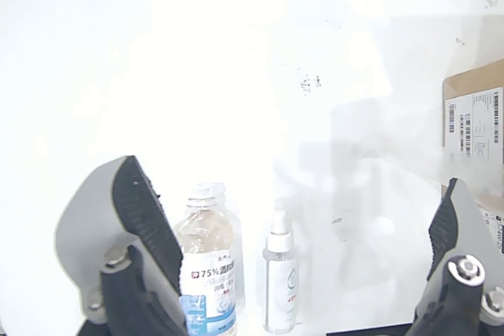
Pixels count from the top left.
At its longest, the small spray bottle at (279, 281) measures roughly 0.154 m.
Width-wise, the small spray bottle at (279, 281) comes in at 0.038 m.
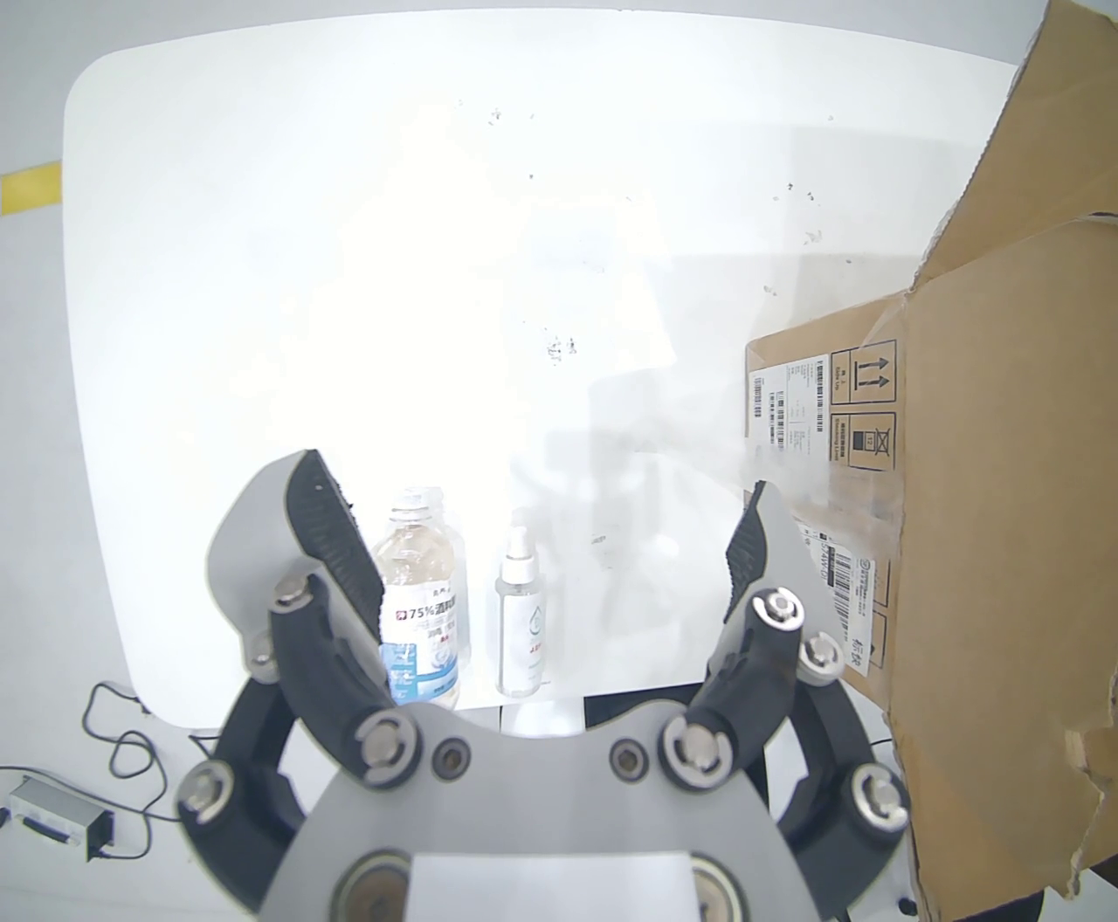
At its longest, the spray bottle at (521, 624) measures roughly 0.153 m.
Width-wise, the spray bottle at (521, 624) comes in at 0.037 m.
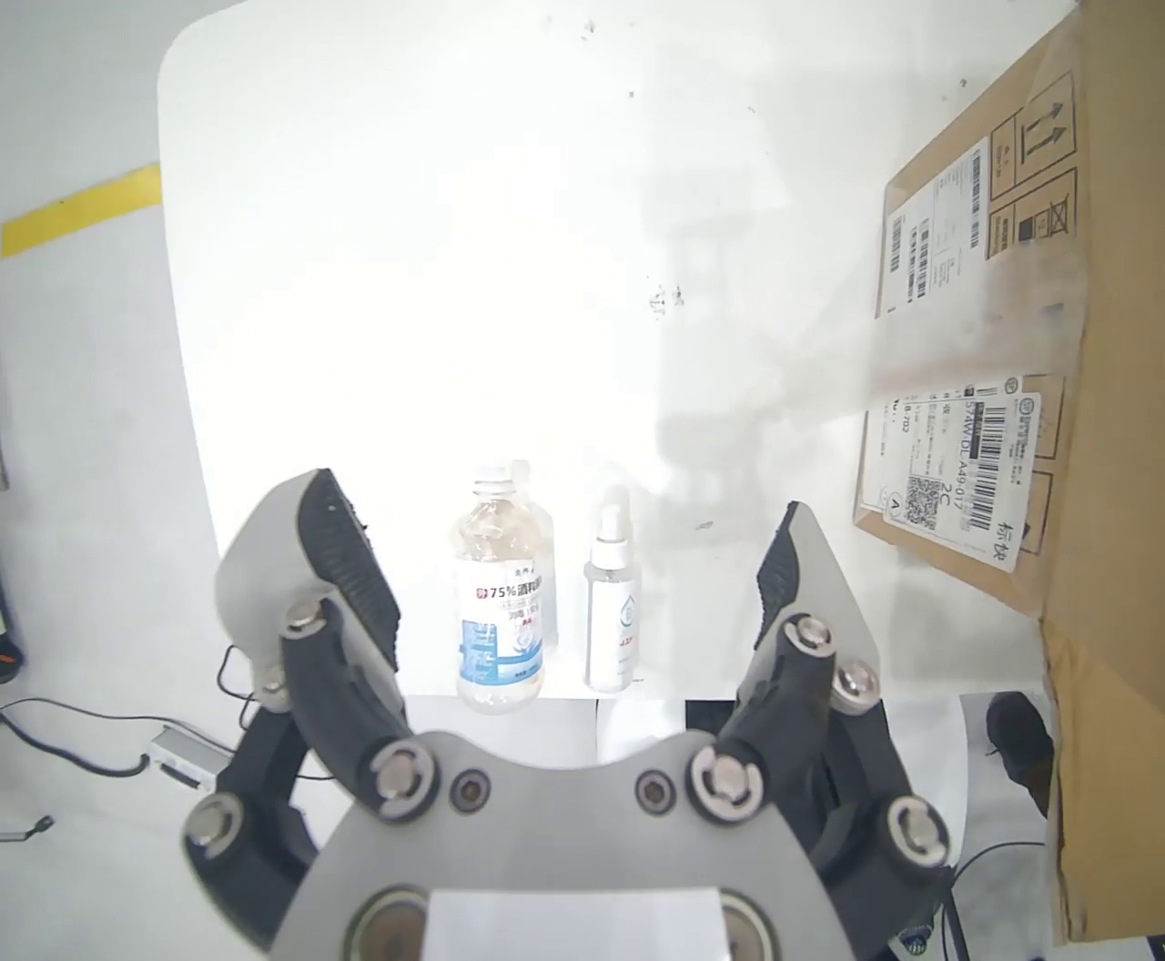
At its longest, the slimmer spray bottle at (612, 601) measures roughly 0.155 m.
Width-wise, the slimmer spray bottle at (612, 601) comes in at 0.038 m.
